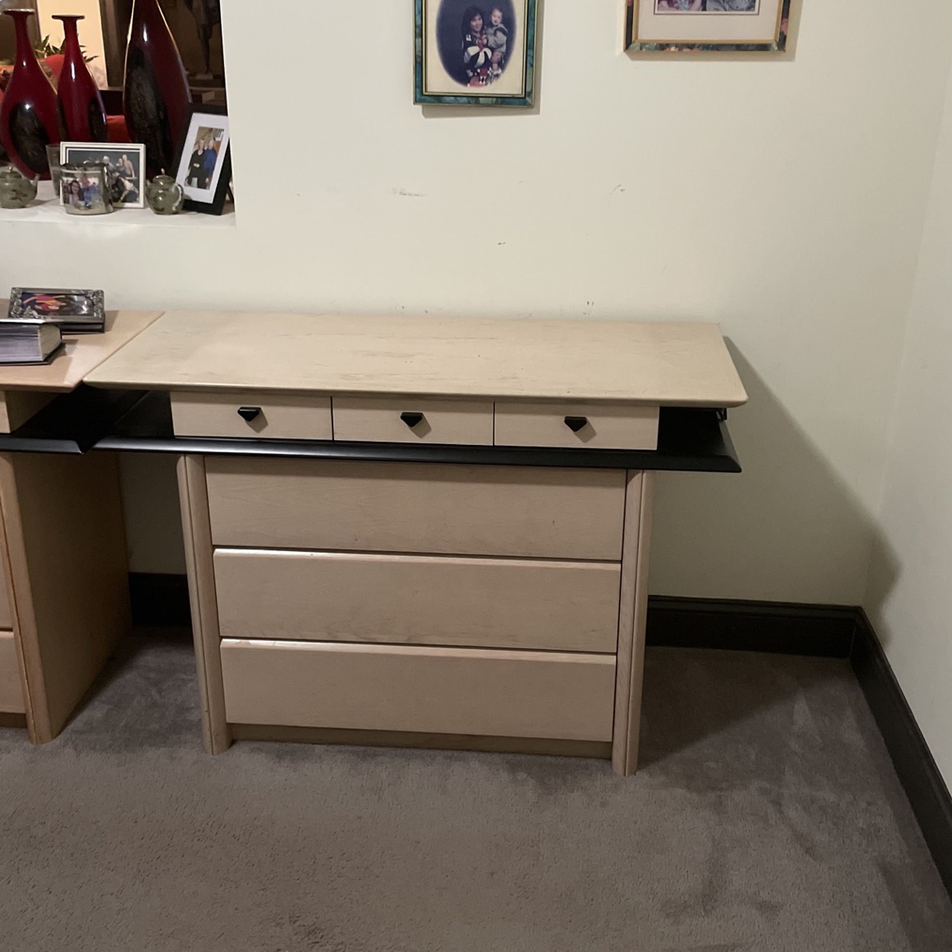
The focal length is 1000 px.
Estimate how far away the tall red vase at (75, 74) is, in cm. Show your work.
Endpoints: (73, 14), (85, 142)
Actual span ≈ 28.9 cm
Span in pixels = √((85 − 73)² + (142 − 14)²) = 129 px
Distance = focal length × actual span ÷ span in pixels = 1000 × 28.9 ÷ 129 = 224.0 cm
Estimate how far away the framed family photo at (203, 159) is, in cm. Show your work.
Endpoints: (214, 105), (198, 212)
Actual span ≈ 23.8 cm
Span in pixels = √((214 − 198)² + (212 − 105)²) = 108 px
Distance = focal length × actual span ÷ span in pixels = 1000 × 23.8 ÷ 108 = 220.4 cm
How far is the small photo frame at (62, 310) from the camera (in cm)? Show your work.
Endpoints: (8, 309), (104, 312)
Actual span ≈ 18.9 cm
Span in pixels = √((104 − 8)² + (312 − 309)²) = 96 px
Distance = focal length × actual span ÷ span in pixels = 1000 × 18.9 ÷ 96 = 196.9 cm
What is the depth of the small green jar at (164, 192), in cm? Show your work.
Endpoints: (164, 174), (164, 215)
Actual span ≈ 8.8 cm
Span in pixels = 215 − 174 = 41 px
Distance = focal length × actual span ÷ span in pixels = 1000 × 8.8 ÷ 41 = 214.6 cm
